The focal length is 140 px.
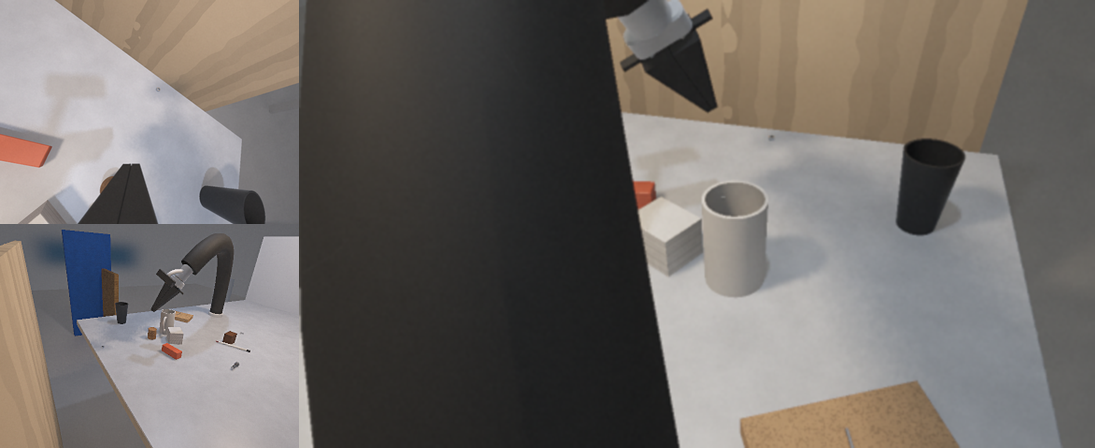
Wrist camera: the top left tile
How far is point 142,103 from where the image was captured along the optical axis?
1.004 feet

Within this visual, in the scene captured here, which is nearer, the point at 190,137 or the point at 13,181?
the point at 13,181

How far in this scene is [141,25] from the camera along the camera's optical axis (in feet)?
1.434

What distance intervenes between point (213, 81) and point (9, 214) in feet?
1.918

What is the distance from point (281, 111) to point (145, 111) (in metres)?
2.744

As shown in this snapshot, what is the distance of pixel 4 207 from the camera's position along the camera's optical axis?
0.578 feet

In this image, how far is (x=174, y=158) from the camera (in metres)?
0.308

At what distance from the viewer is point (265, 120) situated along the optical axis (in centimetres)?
211.4

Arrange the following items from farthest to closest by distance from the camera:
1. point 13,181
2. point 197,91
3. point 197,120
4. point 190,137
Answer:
point 197,91 > point 197,120 > point 190,137 > point 13,181

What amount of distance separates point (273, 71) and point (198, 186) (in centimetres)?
39.2

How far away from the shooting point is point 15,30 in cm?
22.8

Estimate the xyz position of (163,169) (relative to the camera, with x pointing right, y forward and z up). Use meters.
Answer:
(0.029, 0.290, -0.120)

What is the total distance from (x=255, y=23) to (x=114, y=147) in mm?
422

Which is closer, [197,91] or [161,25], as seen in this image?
[161,25]

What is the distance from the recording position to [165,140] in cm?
31.0

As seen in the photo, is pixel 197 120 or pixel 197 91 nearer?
pixel 197 120

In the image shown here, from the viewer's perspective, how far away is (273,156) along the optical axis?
1.961 meters

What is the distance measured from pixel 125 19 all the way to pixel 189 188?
0.506 meters

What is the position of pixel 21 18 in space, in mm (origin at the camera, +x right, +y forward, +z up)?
(-216, 236, 157)

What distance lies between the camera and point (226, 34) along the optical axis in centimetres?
36.6

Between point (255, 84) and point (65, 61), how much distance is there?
545mm

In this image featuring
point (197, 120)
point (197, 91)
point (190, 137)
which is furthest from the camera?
point (197, 91)

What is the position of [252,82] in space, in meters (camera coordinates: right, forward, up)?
(0.341, 0.456, 0.098)
